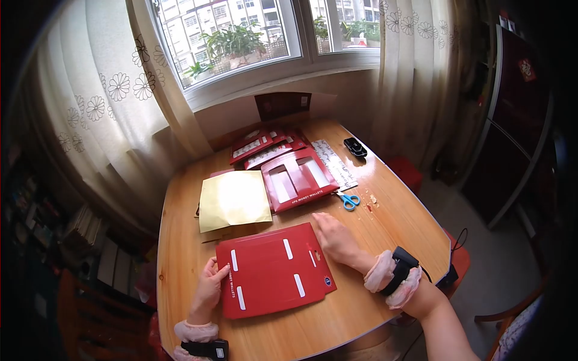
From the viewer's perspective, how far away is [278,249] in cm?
42.9

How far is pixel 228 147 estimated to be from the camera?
84.0cm

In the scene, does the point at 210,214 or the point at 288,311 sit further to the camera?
the point at 210,214

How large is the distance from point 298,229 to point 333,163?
0.276 metres

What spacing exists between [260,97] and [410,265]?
784 mm

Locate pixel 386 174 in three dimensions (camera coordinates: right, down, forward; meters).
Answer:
(0.339, -0.020, 0.557)

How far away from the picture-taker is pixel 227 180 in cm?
60.3

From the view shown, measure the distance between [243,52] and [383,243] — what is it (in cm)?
113.2

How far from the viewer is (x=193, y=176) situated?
0.741 m

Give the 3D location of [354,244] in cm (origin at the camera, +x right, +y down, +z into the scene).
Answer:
(14.7, 13.9, 36.0)

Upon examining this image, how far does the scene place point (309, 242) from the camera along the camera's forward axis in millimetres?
439

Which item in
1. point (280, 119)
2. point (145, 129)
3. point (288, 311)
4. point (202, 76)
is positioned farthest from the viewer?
point (202, 76)

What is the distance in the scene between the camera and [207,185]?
59.1 centimetres

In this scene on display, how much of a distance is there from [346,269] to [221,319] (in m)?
0.319

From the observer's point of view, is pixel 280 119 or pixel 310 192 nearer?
pixel 310 192

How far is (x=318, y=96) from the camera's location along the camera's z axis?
2.518ft

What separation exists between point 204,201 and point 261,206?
18.4cm

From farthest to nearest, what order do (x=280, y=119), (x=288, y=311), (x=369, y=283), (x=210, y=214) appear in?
(x=280, y=119)
(x=210, y=214)
(x=288, y=311)
(x=369, y=283)

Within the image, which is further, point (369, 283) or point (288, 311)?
point (288, 311)

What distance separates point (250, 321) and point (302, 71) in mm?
969

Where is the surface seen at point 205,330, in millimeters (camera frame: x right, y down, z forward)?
(-166, 310, 259)

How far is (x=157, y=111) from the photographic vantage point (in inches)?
24.06

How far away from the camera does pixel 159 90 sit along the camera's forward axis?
50.0cm
